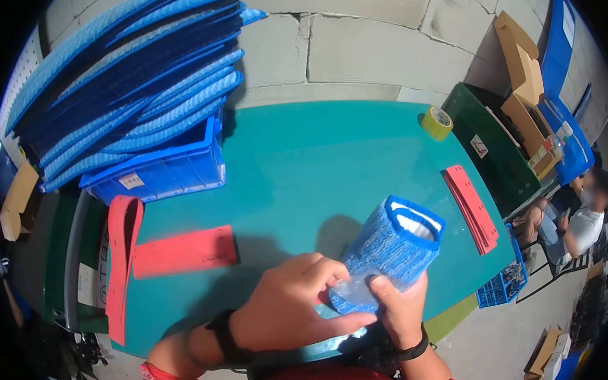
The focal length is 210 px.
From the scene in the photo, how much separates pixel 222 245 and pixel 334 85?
0.492 meters

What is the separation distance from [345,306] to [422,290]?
0.327 feet

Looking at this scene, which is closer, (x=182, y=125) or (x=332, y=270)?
(x=332, y=270)

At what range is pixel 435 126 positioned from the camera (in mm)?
498

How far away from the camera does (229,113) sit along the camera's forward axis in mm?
511

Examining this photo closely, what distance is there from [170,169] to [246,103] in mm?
294

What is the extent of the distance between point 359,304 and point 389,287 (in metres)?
0.052

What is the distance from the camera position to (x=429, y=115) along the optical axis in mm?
507

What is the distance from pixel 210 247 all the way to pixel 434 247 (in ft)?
1.066

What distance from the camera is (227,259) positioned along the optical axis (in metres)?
0.313

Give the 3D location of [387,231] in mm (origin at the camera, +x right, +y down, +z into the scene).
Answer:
(78, 39, 184)

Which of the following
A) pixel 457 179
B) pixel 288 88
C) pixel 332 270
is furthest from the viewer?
pixel 288 88

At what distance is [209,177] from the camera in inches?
14.86

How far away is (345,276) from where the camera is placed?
0.665 feet

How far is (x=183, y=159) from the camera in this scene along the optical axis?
31.5cm

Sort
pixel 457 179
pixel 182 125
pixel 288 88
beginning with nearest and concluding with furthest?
pixel 182 125, pixel 457 179, pixel 288 88

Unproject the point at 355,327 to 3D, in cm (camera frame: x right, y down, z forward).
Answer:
(4.2, 11.6, 14.6)

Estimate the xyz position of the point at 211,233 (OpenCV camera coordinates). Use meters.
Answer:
(-0.160, 0.075, 0.333)

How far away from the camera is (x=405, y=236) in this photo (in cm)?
17.3

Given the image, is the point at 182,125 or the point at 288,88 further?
the point at 288,88

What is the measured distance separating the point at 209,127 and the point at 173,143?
5.62 inches

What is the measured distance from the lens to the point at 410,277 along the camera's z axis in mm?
186
